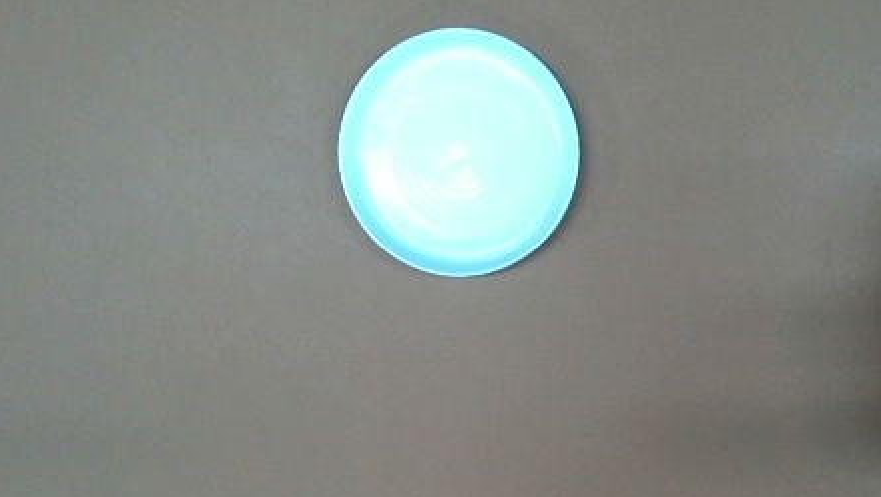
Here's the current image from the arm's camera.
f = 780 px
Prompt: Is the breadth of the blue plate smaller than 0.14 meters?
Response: No.

